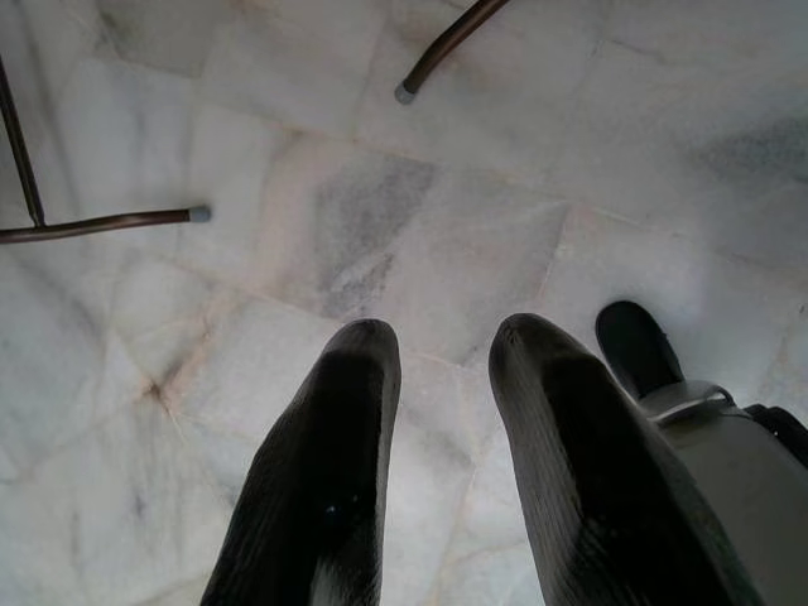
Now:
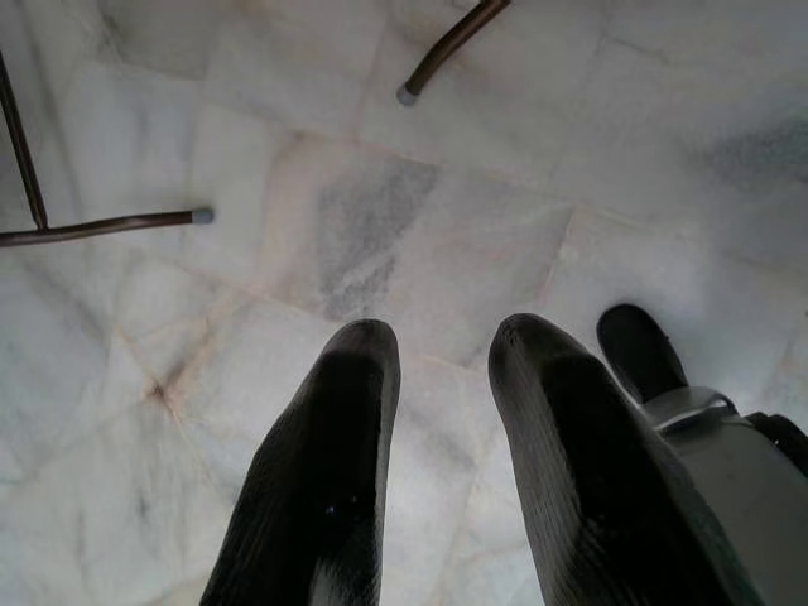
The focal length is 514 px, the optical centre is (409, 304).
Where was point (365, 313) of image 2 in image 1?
[363, 312]
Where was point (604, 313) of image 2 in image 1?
[601, 310]
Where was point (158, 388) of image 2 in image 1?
[154, 386]
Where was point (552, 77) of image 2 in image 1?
[549, 76]
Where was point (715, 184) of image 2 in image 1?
[711, 183]
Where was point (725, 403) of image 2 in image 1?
[723, 396]
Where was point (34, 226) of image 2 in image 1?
[31, 223]
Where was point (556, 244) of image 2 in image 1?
[553, 242]
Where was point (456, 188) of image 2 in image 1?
[453, 186]
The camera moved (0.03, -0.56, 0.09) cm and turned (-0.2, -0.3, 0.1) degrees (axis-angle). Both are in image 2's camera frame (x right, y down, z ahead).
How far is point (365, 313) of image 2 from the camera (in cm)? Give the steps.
Same point in image 1: (363, 312)
Lens distortion: small
Without the rotation = (363, 312) rotated by (0.2, 0.3, -0.1) degrees = (366, 310)
Shift in y = 310 - 313 = -3 px, too small to triangulate
Depth by eye ≈ 74.5 cm
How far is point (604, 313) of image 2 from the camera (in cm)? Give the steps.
Same point in image 1: (601, 310)
Lens distortion: small
Without the rotation = (601, 310) rotated by (0.2, 0.3, -0.1) degrees = (604, 308)
Shift in y = 308 - 313 = -5 px, too small to triangulate
Depth by eye ≈ 64.0 cm
